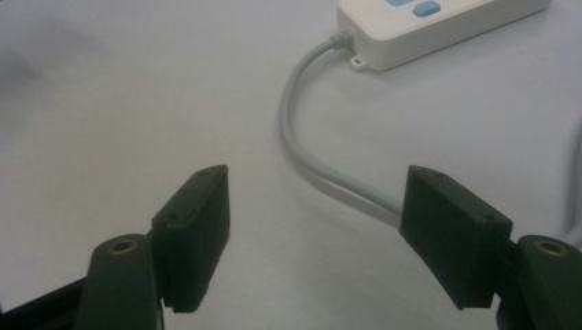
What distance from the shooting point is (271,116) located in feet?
0.723

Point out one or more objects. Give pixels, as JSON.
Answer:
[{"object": "cable", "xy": [299, 156]}]

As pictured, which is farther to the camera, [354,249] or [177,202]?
[354,249]

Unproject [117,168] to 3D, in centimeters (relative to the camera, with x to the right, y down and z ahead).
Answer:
(-12.4, 0.3, 21.3)

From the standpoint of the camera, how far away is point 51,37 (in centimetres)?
33.7

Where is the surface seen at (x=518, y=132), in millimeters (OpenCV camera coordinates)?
(140, -20, 182)

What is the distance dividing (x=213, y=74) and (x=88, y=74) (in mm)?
131

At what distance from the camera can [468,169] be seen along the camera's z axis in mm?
173

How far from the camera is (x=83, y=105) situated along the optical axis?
10.23 inches

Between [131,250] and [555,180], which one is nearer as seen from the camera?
[131,250]

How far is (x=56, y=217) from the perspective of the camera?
0.196m

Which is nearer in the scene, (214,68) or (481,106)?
(481,106)

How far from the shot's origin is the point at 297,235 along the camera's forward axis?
166mm

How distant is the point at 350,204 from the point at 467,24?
168 millimetres

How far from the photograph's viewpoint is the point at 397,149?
188 mm

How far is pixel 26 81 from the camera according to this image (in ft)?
0.961

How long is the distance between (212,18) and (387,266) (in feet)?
0.957

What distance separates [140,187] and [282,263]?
11.2cm
